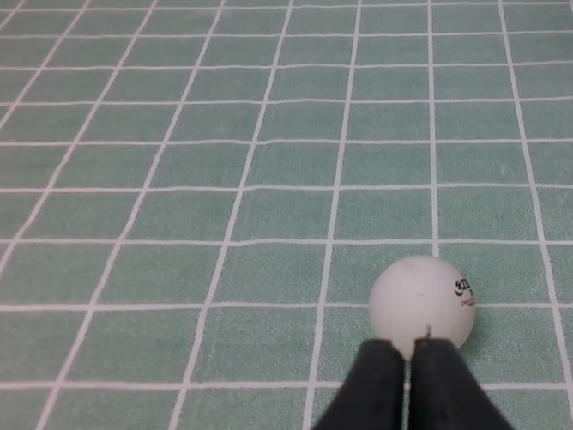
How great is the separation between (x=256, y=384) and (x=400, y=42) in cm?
25.7

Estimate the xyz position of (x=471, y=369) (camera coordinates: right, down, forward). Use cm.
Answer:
(6.6, 5.6, 27.4)

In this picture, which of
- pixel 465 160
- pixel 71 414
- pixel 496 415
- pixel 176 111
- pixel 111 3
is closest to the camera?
pixel 496 415

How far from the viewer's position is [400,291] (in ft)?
0.89

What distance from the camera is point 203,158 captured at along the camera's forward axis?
0.39 metres

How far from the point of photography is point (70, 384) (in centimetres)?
29.3

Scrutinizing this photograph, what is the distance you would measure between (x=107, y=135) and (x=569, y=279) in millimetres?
244

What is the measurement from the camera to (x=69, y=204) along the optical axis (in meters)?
0.38

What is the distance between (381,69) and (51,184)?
0.612ft

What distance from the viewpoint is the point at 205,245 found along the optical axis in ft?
1.12

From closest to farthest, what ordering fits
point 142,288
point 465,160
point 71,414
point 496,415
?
point 496,415
point 71,414
point 142,288
point 465,160

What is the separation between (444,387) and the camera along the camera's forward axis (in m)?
0.10

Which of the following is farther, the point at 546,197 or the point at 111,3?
the point at 111,3

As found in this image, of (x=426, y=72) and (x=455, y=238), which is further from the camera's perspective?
(x=426, y=72)

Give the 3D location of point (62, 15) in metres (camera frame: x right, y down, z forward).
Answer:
(-0.145, -0.131, 0.531)

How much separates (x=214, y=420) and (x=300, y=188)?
0.420 feet

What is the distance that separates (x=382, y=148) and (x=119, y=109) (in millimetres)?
148

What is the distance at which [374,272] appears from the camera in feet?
1.04

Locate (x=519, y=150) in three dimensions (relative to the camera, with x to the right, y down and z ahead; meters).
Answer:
(0.114, -0.032, 0.368)

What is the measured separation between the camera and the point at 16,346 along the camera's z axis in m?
0.31

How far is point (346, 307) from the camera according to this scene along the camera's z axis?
304mm

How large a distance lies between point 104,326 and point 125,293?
0.02 metres

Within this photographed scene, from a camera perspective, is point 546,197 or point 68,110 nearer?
point 546,197
